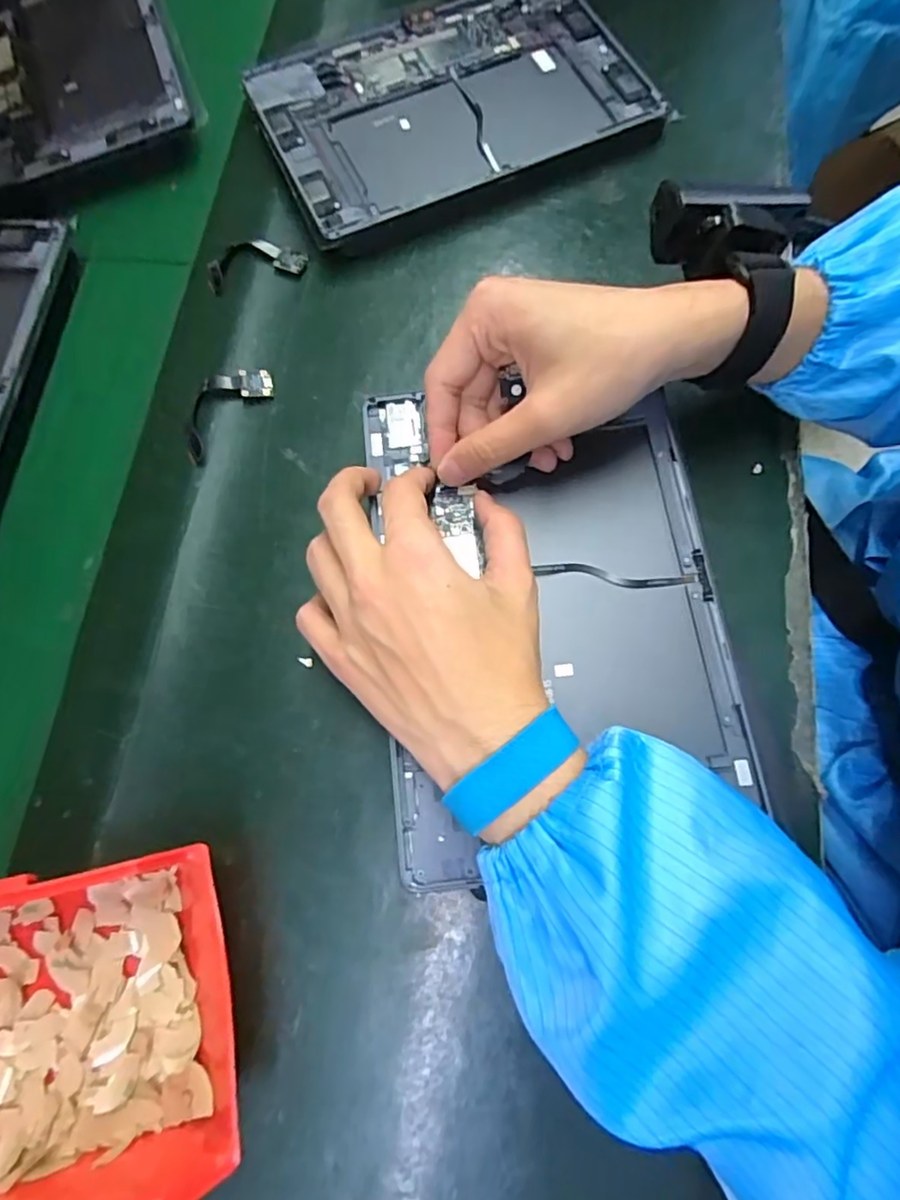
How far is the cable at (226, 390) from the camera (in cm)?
37.3
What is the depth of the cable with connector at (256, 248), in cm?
40.1
